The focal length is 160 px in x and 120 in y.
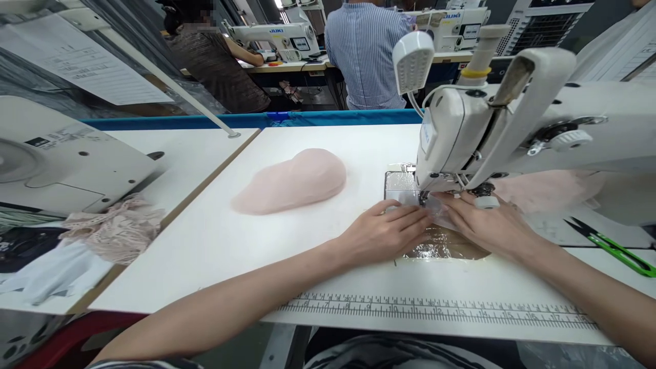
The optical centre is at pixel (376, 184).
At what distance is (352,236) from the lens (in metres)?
0.207

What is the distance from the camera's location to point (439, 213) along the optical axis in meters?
0.277

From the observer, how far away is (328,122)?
22.76 inches

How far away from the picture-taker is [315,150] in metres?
0.332

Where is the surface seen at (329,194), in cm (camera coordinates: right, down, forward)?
(-8.4, 2.3, 29.5)

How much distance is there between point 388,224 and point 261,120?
672 millimetres

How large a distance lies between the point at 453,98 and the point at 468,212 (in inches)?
6.95

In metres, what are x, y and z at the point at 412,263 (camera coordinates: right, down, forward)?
(0.050, 0.142, 0.226)

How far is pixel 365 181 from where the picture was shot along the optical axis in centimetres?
33.1

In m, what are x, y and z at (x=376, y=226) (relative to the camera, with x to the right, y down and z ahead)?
(0.001, 0.067, 0.201)

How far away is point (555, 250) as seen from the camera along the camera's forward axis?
0.594ft

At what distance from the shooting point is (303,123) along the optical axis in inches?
23.50

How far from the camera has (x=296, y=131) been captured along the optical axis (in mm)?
470

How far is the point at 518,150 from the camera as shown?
114mm
